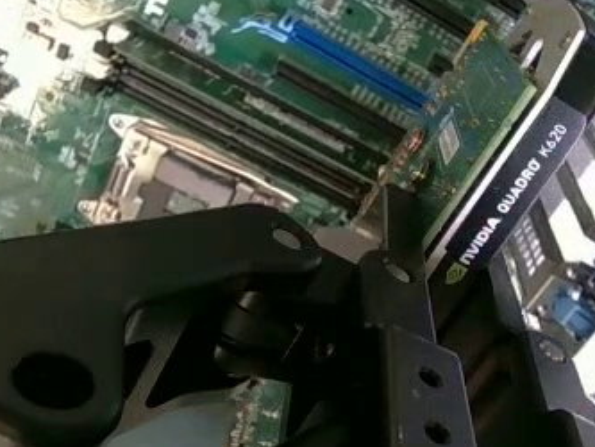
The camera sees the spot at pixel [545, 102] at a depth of 12 cm.
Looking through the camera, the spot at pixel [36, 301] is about 8 cm away.
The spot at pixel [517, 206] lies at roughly 12 cm from the camera.
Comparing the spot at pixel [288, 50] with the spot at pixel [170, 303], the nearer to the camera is the spot at pixel [170, 303].
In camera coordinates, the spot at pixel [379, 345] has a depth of 9 cm.
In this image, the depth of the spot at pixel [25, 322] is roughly 7 cm.
